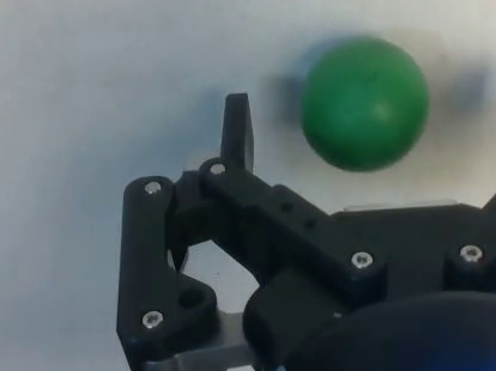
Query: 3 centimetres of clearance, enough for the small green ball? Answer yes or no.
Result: No
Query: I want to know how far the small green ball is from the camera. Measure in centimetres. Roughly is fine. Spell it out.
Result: Twenty-two centimetres
